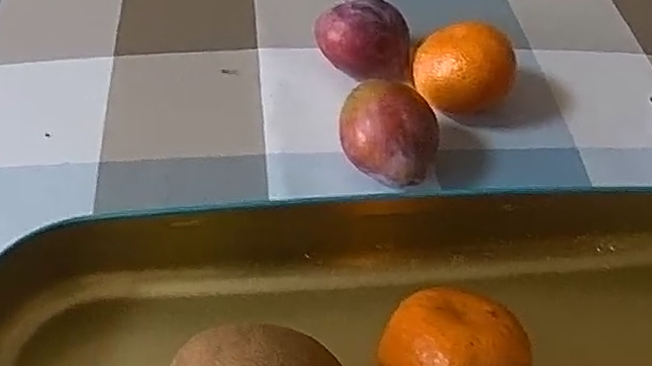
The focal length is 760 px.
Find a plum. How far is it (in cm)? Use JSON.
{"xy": [388, 128], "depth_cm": 25.3}
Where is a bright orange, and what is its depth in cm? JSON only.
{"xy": [456, 343], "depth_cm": 19.5}
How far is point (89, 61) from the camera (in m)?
0.316
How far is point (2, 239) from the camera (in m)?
0.256
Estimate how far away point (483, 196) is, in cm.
22.7
